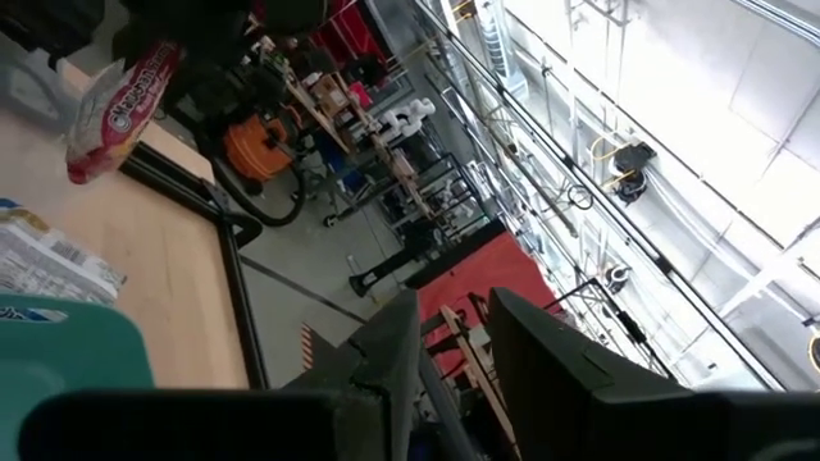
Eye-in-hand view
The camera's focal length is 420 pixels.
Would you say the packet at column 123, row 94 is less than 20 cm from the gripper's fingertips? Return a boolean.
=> false
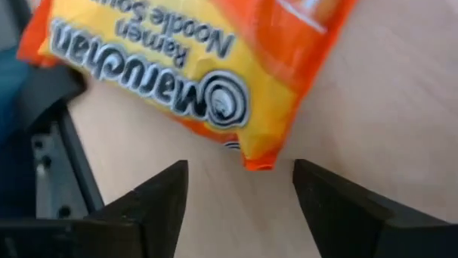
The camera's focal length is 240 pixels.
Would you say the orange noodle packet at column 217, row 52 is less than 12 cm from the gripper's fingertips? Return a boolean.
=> true
